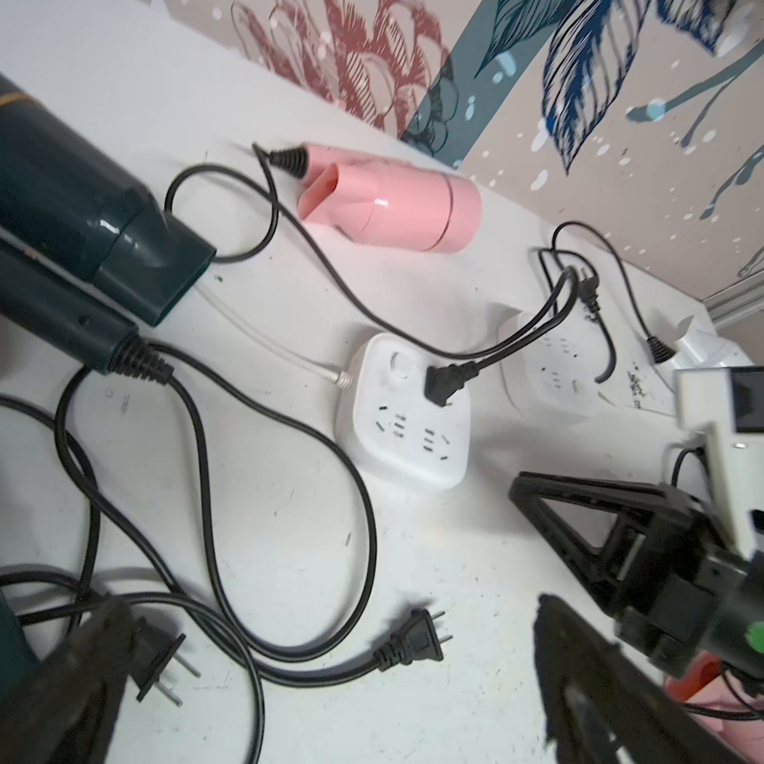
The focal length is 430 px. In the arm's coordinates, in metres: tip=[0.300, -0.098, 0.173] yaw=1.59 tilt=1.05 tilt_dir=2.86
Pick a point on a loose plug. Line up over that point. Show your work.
Loose plug: pixel (156, 656)
Spot straight below the gripper: (187, 623)
Offset right in the image ~ -0.014 m
Offset up in the image ~ -0.013 m
Image right, in the arm's axes = (cos(yaw), sin(yaw)) = (cos(1.59), sin(1.59)) = (-0.019, 1.000)
Image up, in the arm's axes = (-sin(yaw), cos(yaw)) = (-1.000, -0.019)
Move = offset right * image right + offset up * image up = -0.014 * (-0.019, 1.000) + (-0.013) * (-1.000, -0.019) = (0.013, -0.014) m
Goal = tip + move = (0.300, -0.098) + (0.013, -0.014) = (0.313, -0.112) m
Distance to move = sqrt(0.013**2 + (-0.014)**2) = 0.019 m
Lined up before the move (within 0.02 m)? 0.019 < 0.02, so yes
